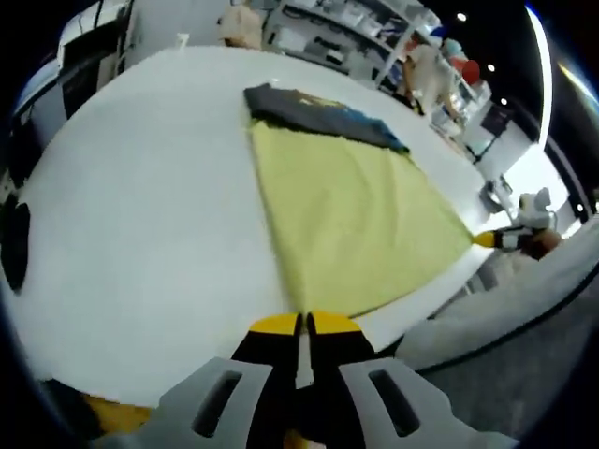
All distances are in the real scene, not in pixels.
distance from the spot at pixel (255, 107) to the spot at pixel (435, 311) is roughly 39 cm
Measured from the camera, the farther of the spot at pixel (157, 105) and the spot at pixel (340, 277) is the spot at pixel (157, 105).
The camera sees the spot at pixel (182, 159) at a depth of 18 cm.
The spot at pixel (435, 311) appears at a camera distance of 19 cm.
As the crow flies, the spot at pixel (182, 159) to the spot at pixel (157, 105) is 18 cm.
